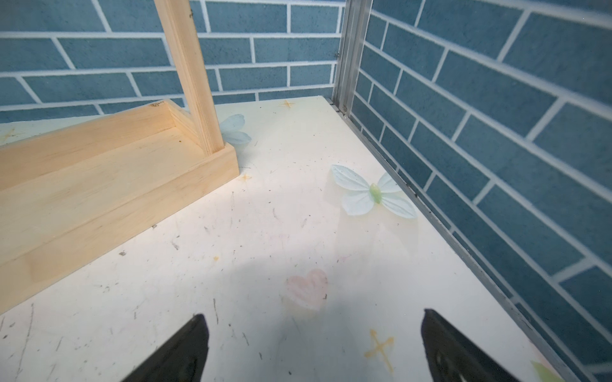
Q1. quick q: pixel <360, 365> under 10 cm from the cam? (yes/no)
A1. No

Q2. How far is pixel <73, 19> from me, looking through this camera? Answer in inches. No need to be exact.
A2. Approximately 11 in

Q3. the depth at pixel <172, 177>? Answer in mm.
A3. Approximately 214 mm

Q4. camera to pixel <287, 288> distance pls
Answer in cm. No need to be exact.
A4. Approximately 19 cm

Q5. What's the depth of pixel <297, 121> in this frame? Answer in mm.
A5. Approximately 381 mm

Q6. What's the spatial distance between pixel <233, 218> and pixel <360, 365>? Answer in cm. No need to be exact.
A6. Approximately 17 cm

